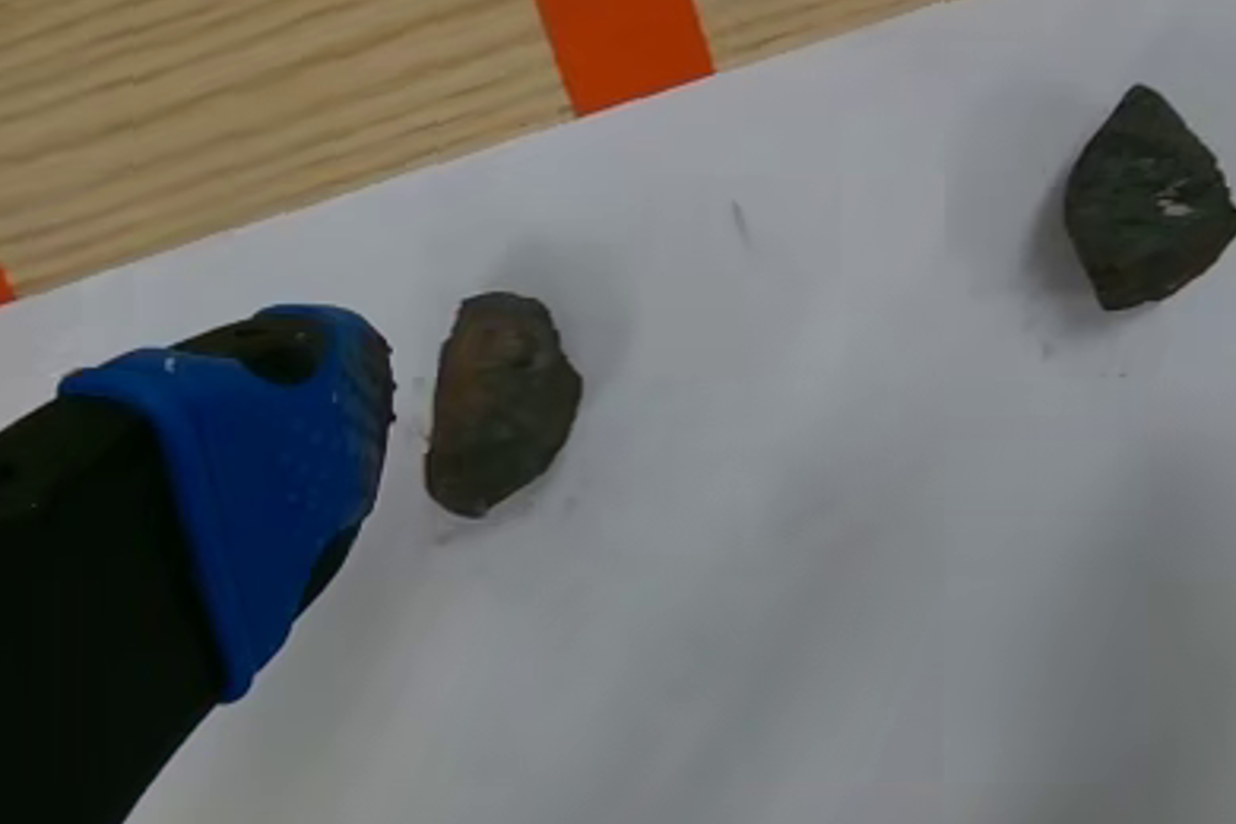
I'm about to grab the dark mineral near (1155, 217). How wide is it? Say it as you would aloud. two centimetres
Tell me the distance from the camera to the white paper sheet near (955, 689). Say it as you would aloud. nineteen centimetres
